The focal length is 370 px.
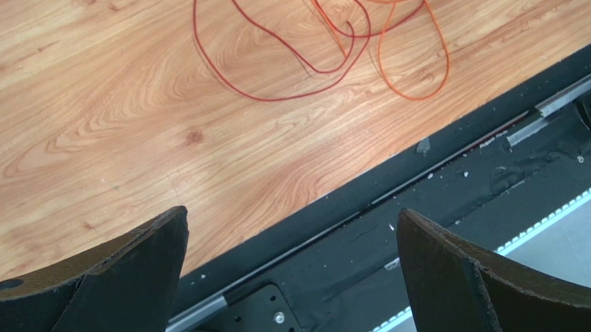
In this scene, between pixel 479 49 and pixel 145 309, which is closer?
pixel 145 309

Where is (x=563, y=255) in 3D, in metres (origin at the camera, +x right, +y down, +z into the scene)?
(0.321, 0.107, 0.441)

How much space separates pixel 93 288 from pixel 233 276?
31.7cm

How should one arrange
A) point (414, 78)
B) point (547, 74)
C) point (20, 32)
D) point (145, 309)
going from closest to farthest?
1. point (145, 309)
2. point (20, 32)
3. point (414, 78)
4. point (547, 74)

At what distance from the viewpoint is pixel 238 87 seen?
0.37m

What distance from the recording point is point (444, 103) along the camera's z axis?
1.360 feet

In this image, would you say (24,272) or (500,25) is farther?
(500,25)

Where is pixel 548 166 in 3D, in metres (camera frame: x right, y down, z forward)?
(0.297, 0.001, 0.434)

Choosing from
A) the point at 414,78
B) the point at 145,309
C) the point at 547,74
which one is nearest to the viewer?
the point at 145,309

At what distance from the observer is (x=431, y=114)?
412 mm

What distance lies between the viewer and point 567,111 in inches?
17.43

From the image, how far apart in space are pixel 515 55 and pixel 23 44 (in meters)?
0.51

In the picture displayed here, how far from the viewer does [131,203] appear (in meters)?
0.36

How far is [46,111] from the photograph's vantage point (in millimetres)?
341

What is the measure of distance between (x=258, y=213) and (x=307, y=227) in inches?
2.15

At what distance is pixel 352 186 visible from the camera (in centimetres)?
40.3

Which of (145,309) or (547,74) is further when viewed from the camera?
(547,74)

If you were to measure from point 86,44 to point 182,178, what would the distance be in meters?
0.15

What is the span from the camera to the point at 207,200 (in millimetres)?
371

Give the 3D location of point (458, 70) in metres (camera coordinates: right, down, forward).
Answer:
(0.183, -0.107, 0.416)

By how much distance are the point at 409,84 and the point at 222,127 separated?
20.7 centimetres

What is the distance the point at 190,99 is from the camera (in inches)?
14.35

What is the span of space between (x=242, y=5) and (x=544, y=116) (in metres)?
0.37
